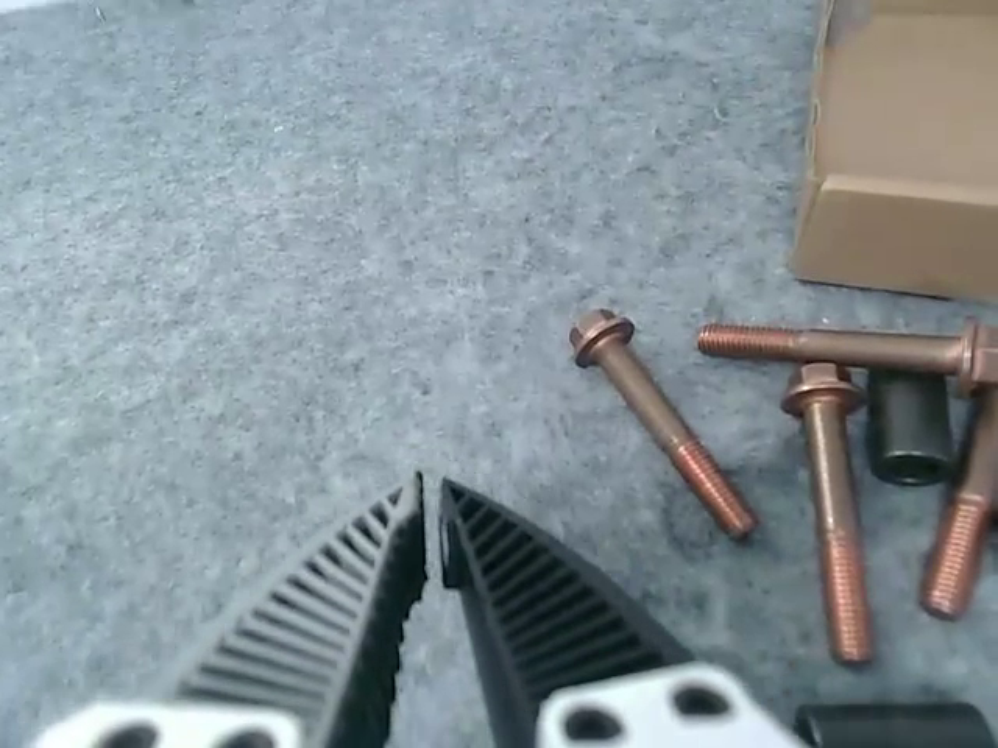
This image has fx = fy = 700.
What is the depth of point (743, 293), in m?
0.210
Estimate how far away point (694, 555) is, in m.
0.176
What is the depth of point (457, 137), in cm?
25.9
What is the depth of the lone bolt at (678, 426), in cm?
18.2
